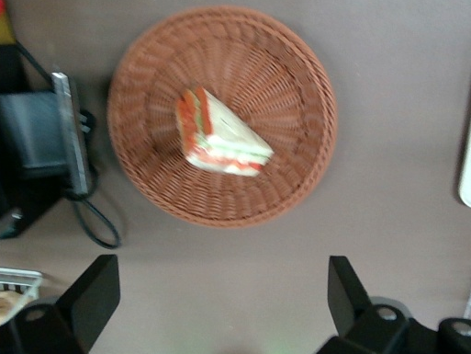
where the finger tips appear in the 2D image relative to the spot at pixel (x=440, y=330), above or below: Above
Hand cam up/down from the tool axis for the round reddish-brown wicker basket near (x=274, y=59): Up
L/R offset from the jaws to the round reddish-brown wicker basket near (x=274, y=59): Right: 4 cm
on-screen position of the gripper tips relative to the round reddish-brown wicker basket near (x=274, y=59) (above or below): Below
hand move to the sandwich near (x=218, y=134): Left: 2 cm; up: 3 cm; forward: 24 cm
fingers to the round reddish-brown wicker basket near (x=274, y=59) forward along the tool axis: 34 cm
